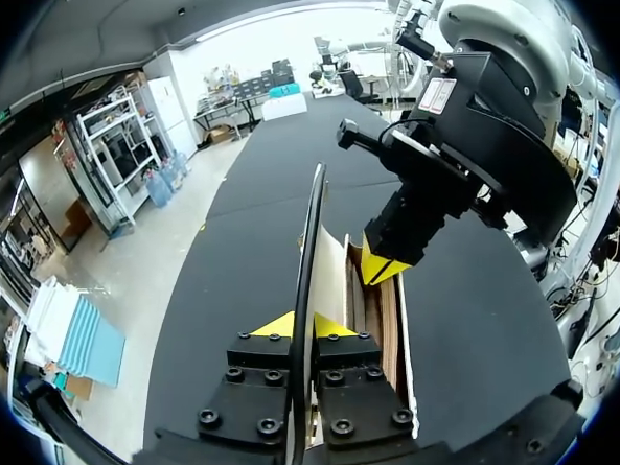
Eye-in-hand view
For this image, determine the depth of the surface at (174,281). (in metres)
Somewhere near 1.581 m.
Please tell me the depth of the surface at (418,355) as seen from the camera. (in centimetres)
I'd estimate 23.0 cm.
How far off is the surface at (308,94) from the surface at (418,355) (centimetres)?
Just about 271.2 cm.
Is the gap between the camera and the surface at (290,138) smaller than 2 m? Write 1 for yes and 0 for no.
1
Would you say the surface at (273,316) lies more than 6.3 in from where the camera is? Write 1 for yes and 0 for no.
1
